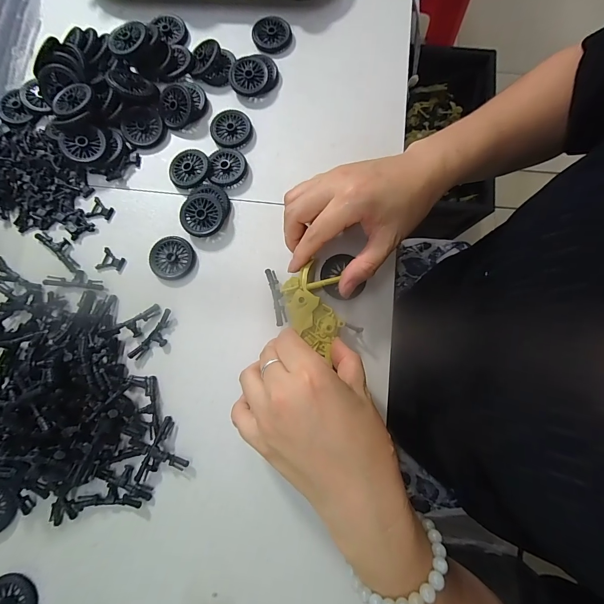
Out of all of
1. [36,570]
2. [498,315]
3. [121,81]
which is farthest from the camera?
[498,315]

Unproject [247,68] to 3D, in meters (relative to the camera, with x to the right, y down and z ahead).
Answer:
(-0.052, -0.219, 0.302)

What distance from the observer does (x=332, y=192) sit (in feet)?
0.750

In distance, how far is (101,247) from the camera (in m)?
0.283

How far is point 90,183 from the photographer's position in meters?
0.295

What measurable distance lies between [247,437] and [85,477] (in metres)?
0.136

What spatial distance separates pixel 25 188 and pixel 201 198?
0.527 feet

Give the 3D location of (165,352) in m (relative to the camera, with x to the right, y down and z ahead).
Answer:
(-0.113, 0.042, 0.267)

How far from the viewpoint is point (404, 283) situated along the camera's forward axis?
35.5 cm

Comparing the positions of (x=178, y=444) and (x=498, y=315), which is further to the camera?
(x=498, y=315)

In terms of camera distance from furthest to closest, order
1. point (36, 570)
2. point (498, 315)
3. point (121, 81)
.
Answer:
1. point (498, 315)
2. point (121, 81)
3. point (36, 570)

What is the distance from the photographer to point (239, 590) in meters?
0.237

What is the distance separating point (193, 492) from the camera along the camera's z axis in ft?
0.813

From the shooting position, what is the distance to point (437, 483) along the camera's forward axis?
389 mm

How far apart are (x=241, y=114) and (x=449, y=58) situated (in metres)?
0.844

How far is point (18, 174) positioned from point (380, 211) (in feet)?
1.051

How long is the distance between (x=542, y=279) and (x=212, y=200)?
0.311 m

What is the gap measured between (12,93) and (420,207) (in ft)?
1.272

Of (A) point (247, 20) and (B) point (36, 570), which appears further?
(A) point (247, 20)

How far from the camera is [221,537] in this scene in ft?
0.798

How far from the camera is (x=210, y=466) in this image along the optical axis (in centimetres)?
25.0

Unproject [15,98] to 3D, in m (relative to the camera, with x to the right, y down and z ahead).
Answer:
(-0.270, -0.191, 0.302)
